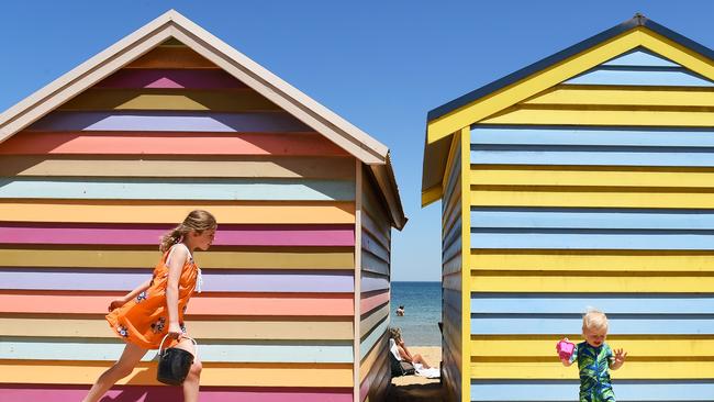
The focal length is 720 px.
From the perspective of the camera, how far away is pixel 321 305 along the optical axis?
6.16m

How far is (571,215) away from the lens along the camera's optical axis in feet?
20.9

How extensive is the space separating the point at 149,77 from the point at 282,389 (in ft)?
9.82

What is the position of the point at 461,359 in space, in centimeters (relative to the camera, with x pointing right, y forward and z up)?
(93, 636, -140)

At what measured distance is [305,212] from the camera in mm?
6227

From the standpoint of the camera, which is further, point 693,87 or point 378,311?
point 378,311

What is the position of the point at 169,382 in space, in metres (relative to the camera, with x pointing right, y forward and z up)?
(-1.33, 5.12, -1.29)

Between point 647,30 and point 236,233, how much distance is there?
13.4 feet

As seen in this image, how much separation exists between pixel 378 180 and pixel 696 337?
3.18 metres

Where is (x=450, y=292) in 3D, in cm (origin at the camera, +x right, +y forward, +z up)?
(116, 891, -113)

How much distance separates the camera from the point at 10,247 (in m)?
6.42

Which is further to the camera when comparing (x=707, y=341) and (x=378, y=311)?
(x=378, y=311)

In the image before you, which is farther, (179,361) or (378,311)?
(378,311)

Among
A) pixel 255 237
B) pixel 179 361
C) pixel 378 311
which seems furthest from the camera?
pixel 378 311

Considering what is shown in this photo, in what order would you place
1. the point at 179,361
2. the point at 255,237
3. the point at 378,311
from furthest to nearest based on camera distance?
the point at 378,311 > the point at 255,237 > the point at 179,361

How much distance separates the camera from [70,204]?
6387 millimetres

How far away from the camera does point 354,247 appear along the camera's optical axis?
6.22m

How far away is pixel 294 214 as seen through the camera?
6.23 metres

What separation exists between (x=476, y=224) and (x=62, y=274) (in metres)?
3.67

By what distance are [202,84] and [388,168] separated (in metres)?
1.91

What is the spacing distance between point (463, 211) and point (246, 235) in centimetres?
191

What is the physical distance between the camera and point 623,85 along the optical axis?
21.3 ft

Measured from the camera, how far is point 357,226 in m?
6.20
